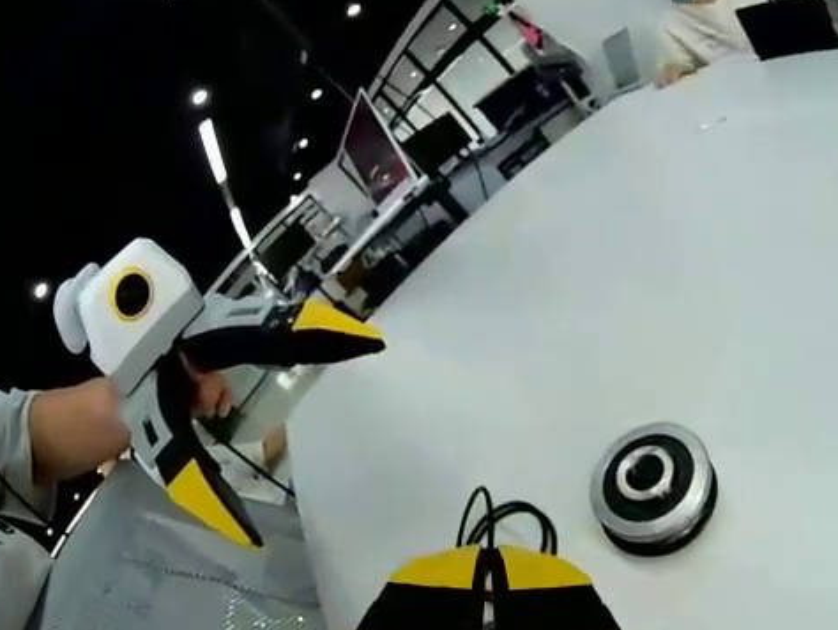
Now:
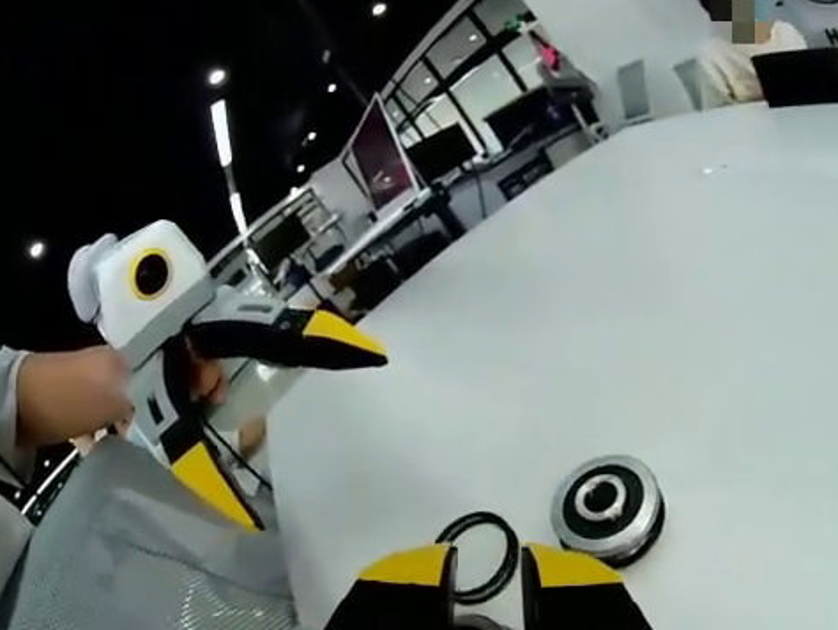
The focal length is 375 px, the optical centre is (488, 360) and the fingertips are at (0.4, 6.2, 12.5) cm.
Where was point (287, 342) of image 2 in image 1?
[279, 341]
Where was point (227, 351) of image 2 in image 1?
[224, 361]
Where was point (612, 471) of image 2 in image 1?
[655, 442]
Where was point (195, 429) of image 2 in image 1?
[191, 446]
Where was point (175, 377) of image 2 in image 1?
[171, 396]
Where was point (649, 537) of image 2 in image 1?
[703, 513]
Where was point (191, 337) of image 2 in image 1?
[186, 352]
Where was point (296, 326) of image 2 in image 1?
[285, 322]
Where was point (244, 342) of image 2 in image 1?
[239, 349]
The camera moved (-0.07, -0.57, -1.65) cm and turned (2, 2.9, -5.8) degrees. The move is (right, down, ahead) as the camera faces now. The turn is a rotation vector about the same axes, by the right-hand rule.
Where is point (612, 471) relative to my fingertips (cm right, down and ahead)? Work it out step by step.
Match in image 1: (655, 442)
Lens distortion: too large to triangulate
Depth ≈ 13.5 cm
Right of the camera ≈ 4.8 cm
Down from the camera ≈ 4.3 cm
Offset = (right, down, depth) - fingertips = (4.8, 4.3, 13.5) - (0.4, 6.2, 12.5) = (4.4, -1.9, 1.0) cm
Between the fingers? no
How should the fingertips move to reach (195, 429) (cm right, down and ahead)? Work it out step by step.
Match in image 1: (191, 446)
Lens distortion: significant, but it mostly cancels in the depth
With the camera's turn undone = (191, 446) rotated by (-2, -2.9, 5.8) degrees = (148, 431)
Shift in x = 148 - 195 = -47 px
Pixels from centre = 148 - 488 = -340 px
Depth = (focal length * move right - pixels from centre * move ahead) / shift = (375 * (-0.07) - (-340) * (-1.65)) / (-47) = (-26.25 - 561) / (-47) = -587.25 / (-47) = 12.5 cm
Right of the camera ≈ -12.8 cm
Down from the camera ≈ 3.0 cm
Offset = (right, down, depth) - fingertips = (-12.8, 3.0, 12.5) - (0.4, 6.2, 12.5) = (-13.2, -3.2, 0.0) cm
Between the fingers? no
